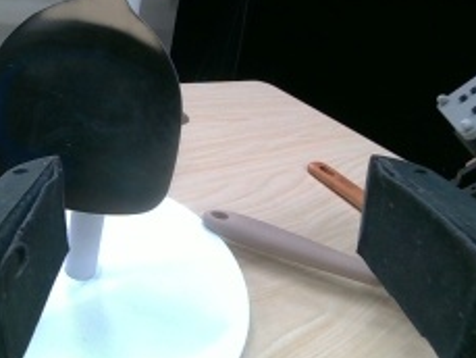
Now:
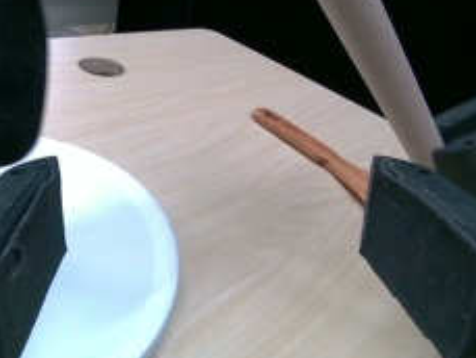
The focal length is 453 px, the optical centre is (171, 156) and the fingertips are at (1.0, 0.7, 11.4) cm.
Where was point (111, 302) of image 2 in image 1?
[192, 335]
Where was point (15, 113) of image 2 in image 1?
[150, 172]
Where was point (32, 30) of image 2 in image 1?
[169, 108]
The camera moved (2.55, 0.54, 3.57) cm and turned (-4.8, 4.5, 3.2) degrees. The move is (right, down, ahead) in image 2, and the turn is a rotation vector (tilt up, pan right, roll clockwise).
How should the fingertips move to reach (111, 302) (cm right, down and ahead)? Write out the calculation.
Match in image 1: (192, 335)
Lens distortion: small
Corrected for the turn = (192, 335) rotated by (4.8, -4.5, -3.2) degrees = (165, 292)
Disparity in x = 165 - 111 = 54 px
Pixels from centre = 165 - 171 = -6 px
Depth = (focal length * move right - pixels from centre * move ahead) / disparity = (453 * 2.55 - (-6) * 3.57) / 54 = (1155.15 - (-21.42)) / 54 = 1176.57 / 54 = 21.8 cm
Right of the camera = (x - centre x) * depth / focal length = (111 - 171) * 21.8 / 453 = -2.9 cm
Down from the camera = (y - centre y) * depth / focal length = (302 - 156) * 21.8 / 453 = 7.0 cm
From the fingertips = (right, down, depth) - fingertips = (-2.9, 7.0, 21.8) - (1.0, 0.7, 11.4) = (-3.9, 6.3, 10.4) cm
Between the fingers? no
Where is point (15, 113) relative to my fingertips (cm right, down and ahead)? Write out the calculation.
Match in image 1: (150, 172)
Lens distortion: small
Corrected for the turn = (150, 172) rotated by (4.8, -4.5, -3.2) degrees = (114, 136)
Disparity in x = 114 - 15 = 99 px
Pixels from centre = 114 - 171 = -57 px
Depth = (focal length * move right - pixels from centre * move ahead) / disparity = (453 * 2.55 - (-57) * 3.57) / 99 = (1155.15 - (-203.49)) / 99 = 1358.64 / 99 = 13.7 cm
Right of the camera = (x - centre x) * depth / focal length = (15 - 171) * 13.7 / 453 = -4.7 cm
Down from the camera = (y - centre y) * depth / focal length = (113 - 156) * 13.7 / 453 = -1.3 cm
From the fingertips = (right, down, depth) - fingertips = (-4.7, -1.3, 13.7) - (1.0, 0.7, 11.4) = (-5.7, -2.0, 2.3) cm
Between the fingers? no
